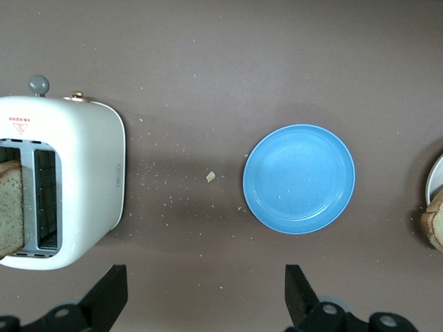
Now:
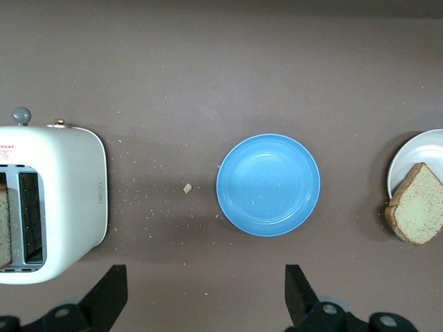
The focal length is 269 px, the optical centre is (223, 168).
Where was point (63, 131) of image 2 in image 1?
[82, 105]
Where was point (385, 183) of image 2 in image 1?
[423, 187]
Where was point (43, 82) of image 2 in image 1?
[61, 49]
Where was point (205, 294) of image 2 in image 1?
[220, 287]
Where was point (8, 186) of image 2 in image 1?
[22, 164]
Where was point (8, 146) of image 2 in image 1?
[24, 120]
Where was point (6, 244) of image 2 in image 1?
[19, 227]
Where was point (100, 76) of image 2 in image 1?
[123, 46]
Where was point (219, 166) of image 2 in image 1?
[247, 155]
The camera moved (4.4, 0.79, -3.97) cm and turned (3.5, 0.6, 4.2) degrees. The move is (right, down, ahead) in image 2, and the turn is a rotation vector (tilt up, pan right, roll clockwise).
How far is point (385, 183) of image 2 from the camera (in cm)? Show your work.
Same point in image 1: (423, 187)
Lens distortion: small
Without the rotation = (423, 187) rotated by (-3.5, -0.6, -4.2) degrees = (421, 189)
Parallax in x = 421 − 385 = 36 px
Pixels from centre = 421 − 223 = 198 px
Depth = (focal length × move right − pixels from centre × move ahead) ÷ parallax = (269 × 4.4 − 198 × (-3.97)) ÷ 36 = (1183.6 − (-786.06)) ÷ 36 = 1969.66 ÷ 36 = 54.7 cm
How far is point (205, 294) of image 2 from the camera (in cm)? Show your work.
Same point in image 1: (220, 287)
Lens distortion: small
Without the rotation = (220, 287) rotated by (-3.5, -0.6, -4.2) degrees = (227, 307)
Parallax in x = 227 − 205 = 22 px
Pixels from centre = 227 − 223 = 4 px
Depth = (focal length × move right − pixels from centre × move ahead) ÷ parallax = (269 × 4.4 − 4 × (-3.97)) ÷ 22 = (1183.6 − (-15.88)) ÷ 22 = 1199.48 ÷ 22 = 54.5 cm
